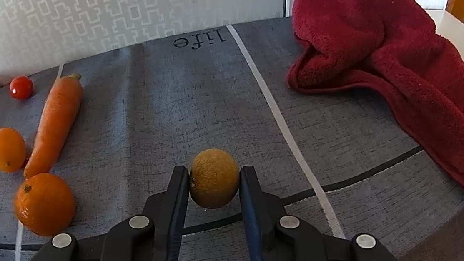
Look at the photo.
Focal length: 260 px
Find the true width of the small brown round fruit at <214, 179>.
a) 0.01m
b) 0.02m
b)
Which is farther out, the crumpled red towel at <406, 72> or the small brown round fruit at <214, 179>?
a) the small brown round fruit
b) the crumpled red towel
b)
